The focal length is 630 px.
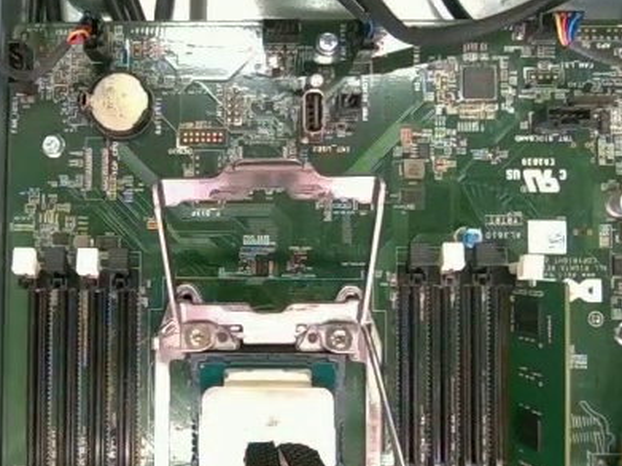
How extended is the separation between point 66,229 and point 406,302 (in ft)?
0.387

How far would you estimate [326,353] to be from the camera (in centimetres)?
20.9

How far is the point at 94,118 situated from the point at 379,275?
0.110 m

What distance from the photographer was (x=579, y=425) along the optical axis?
8.70 inches

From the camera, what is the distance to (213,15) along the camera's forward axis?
0.231m

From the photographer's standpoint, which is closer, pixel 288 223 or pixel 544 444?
pixel 544 444

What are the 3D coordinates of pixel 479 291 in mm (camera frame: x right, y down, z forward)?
(55, 19, 215)

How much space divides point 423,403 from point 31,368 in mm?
132

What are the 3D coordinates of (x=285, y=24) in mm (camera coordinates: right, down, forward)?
(-9, -71, 215)

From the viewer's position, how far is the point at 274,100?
217 mm

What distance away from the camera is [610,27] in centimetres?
22.8

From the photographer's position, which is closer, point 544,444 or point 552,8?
point 544,444

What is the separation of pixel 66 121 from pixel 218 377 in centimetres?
10.2

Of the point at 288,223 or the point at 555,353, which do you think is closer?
the point at 555,353

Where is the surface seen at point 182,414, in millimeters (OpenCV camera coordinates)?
(-43, 61, 207)

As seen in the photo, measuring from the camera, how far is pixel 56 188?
0.209m

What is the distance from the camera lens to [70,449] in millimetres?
204

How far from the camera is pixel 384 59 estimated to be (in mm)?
221

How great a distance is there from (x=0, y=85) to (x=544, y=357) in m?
0.195

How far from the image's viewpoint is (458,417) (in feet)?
0.705
